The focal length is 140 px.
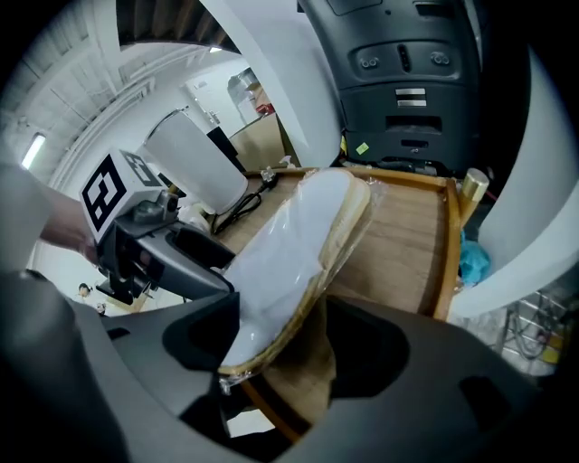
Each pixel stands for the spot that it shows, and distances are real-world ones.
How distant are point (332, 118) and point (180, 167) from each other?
0.777m

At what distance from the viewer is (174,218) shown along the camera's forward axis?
0.500ft

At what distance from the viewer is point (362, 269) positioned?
115mm

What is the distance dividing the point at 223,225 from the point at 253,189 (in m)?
0.119

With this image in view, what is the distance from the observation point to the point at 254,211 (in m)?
0.271

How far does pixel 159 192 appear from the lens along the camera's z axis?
123 millimetres

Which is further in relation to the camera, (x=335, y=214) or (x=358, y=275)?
(x=335, y=214)

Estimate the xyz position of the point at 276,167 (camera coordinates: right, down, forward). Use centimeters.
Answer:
(-3.7, -34.6, 70.3)

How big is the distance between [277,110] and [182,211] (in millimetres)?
549

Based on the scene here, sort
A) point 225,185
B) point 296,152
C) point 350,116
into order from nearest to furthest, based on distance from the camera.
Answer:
point 225,185 → point 350,116 → point 296,152

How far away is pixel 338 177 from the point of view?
17.0 cm

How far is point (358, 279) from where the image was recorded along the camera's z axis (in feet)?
0.367

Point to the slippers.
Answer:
(298, 235)

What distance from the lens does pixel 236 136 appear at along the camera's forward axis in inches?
29.29

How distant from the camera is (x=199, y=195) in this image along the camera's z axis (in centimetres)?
30.1

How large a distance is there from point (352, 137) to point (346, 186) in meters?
0.553

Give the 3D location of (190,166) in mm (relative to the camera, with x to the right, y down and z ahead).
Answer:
(-206, -144, 254)
